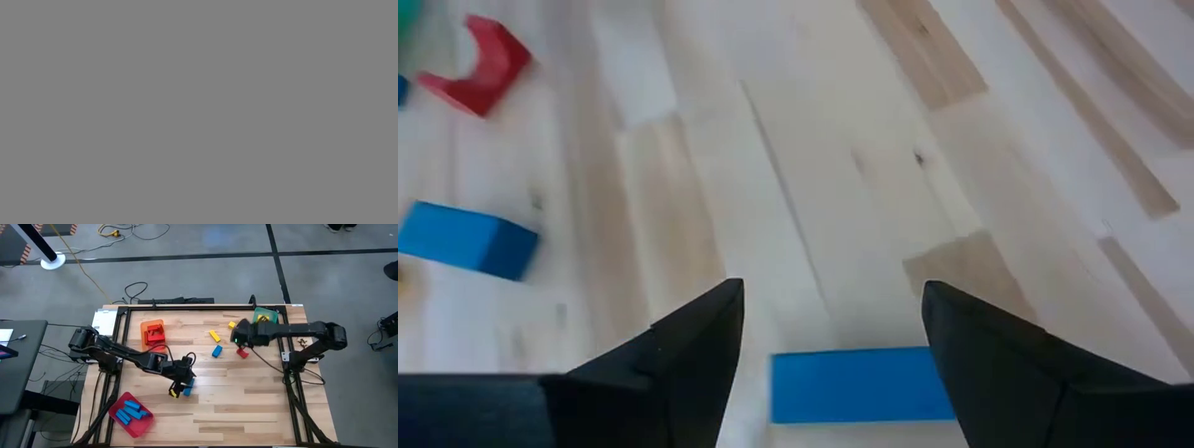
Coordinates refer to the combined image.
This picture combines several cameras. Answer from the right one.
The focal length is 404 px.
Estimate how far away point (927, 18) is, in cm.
25.6
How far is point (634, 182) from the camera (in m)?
0.245
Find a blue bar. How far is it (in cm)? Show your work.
Position in the image: (861, 385)
Edge pixels: (860, 349), (862, 422)
Span in the image = sqrt((862 - 860)^2 + (422 - 349)^2) = 73 px
Actual span: about 3.0 cm
Depth = focal length * actual span / span in the image = 404 * 3.0 / 73 = 16.6 cm
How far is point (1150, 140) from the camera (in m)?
0.207
